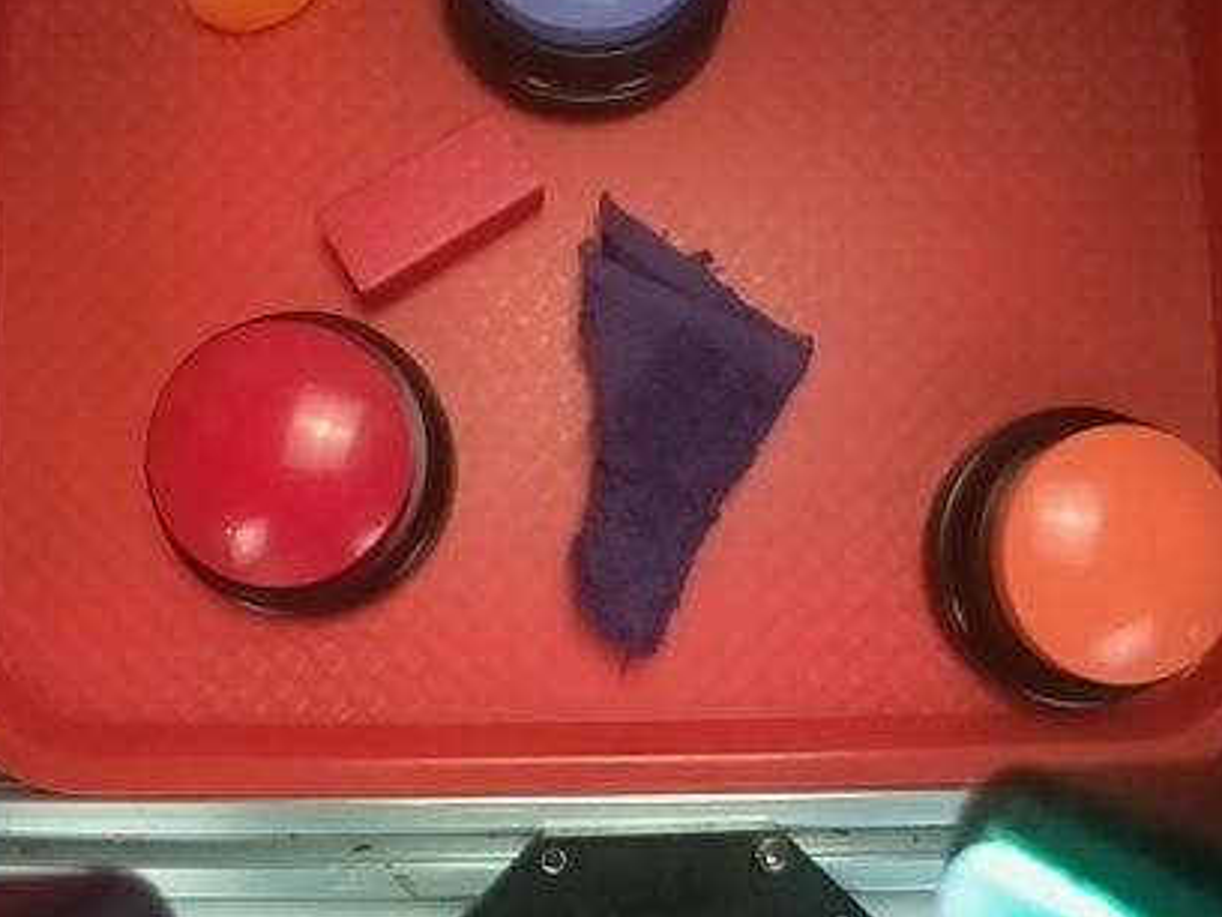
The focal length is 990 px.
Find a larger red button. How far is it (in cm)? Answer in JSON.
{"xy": [283, 448], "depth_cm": 25.2}
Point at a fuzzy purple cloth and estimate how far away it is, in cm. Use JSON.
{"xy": [669, 430], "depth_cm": 27.6}
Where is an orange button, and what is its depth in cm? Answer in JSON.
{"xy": [1118, 552], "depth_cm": 25.5}
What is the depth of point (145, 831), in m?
0.289
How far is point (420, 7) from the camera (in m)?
0.292
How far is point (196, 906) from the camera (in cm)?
28.9
